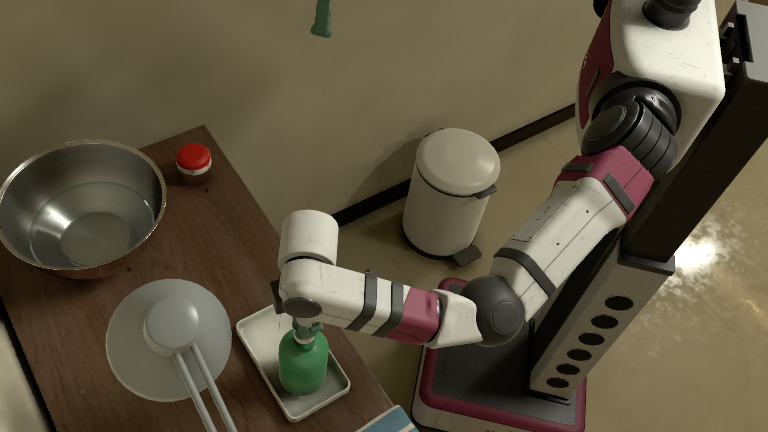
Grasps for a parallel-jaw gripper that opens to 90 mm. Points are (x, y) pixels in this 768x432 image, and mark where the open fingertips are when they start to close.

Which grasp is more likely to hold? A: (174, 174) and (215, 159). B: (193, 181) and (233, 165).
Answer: A

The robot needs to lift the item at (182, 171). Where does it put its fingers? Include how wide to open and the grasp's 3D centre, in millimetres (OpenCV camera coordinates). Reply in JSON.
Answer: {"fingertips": [[172, 168], [217, 162]], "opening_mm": 82, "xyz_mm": [-349, -93, 1331]}

